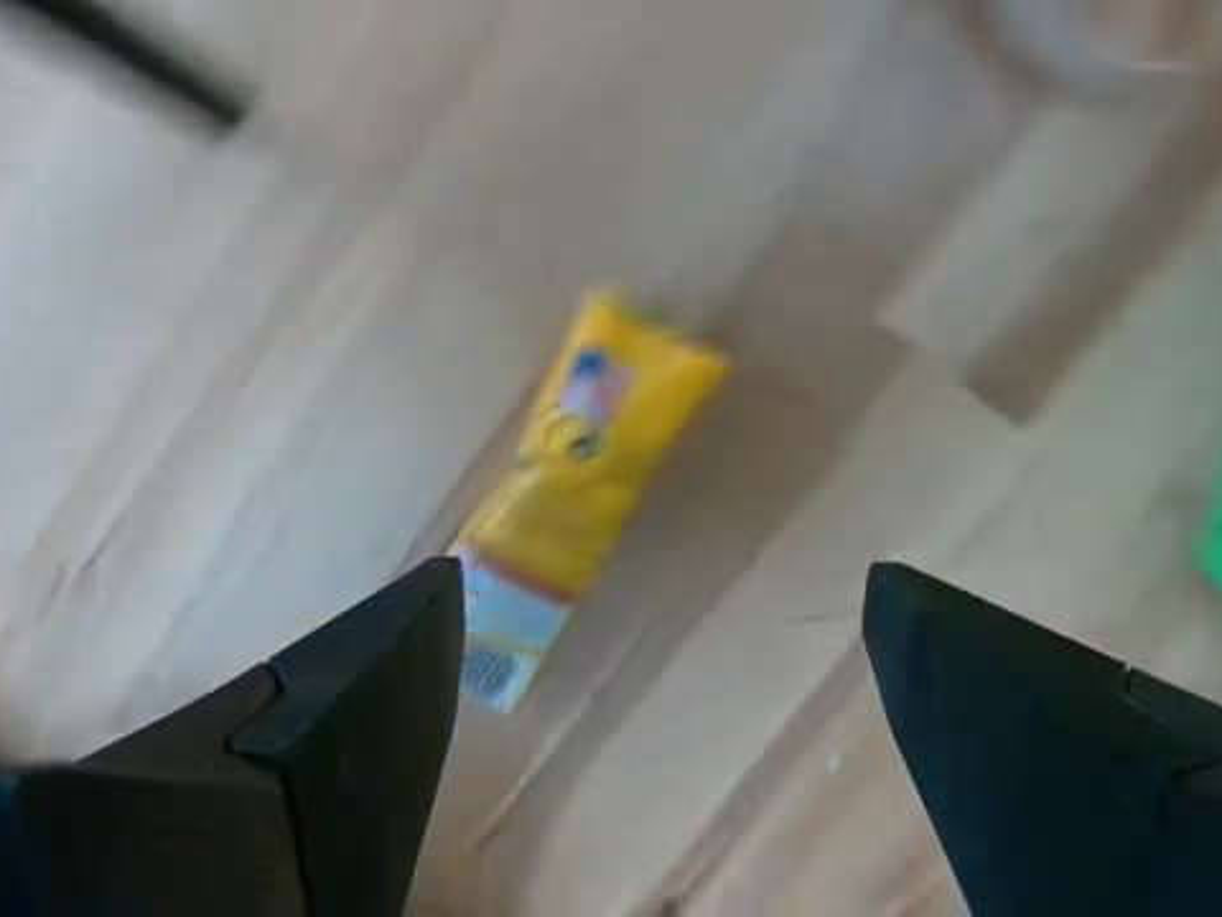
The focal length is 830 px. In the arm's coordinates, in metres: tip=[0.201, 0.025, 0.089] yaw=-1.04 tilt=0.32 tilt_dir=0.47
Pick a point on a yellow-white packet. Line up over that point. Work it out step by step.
Yellow-white packet: at (579, 485)
Where the gripper would land: (622, 535)
Gap right in the image ≈ -0.011 m
Gap up in the image ≈ 0.013 m
Image right, in the arm's axes = (cos(yaw), sin(yaw)) = (cos(-1.04), sin(-1.04)) = (0.506, -0.862)
Image up, in the arm's axes = (-sin(yaw), cos(yaw)) = (0.862, 0.506)
Move = gap right × image right + gap up × image up = -0.011 × (0.506, -0.862) + 0.013 × (0.862, 0.506) = (0.006, 0.016) m
Target = tip + move = (0.201, 0.025) + (0.006, 0.016) = (0.207, 0.041) m
Length of the move = √(0.006² + 0.016²) = 0.017 m
Already lined up (within 0.02 m)? 0.017 < 0.02, so yes
